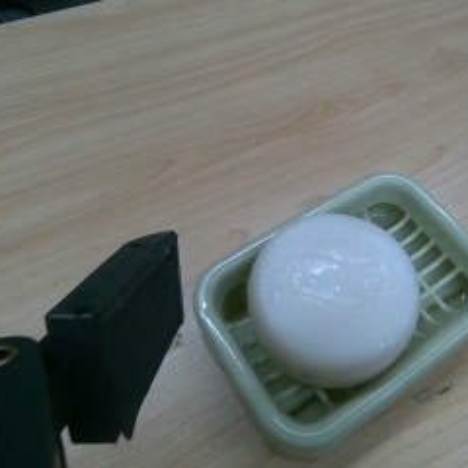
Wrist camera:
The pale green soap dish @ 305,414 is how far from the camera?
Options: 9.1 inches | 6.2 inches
6.2 inches
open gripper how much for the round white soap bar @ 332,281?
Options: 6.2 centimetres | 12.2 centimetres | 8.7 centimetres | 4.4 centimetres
6.2 centimetres
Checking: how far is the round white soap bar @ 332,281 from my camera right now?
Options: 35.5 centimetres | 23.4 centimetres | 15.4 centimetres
15.4 centimetres
